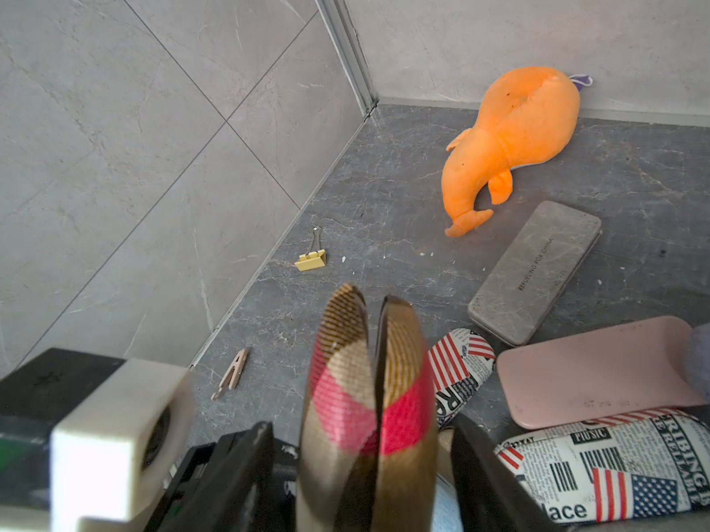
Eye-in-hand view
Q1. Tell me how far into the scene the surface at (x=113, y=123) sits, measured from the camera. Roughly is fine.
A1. 40 centimetres

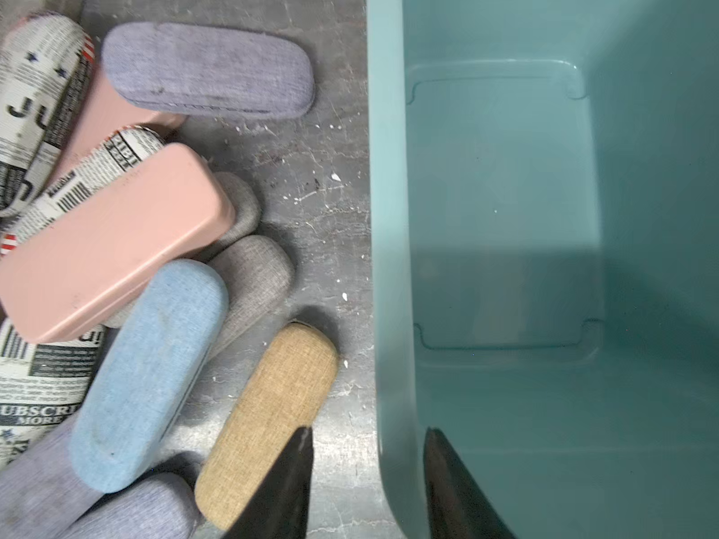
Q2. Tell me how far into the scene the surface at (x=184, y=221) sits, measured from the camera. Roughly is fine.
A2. 22 centimetres

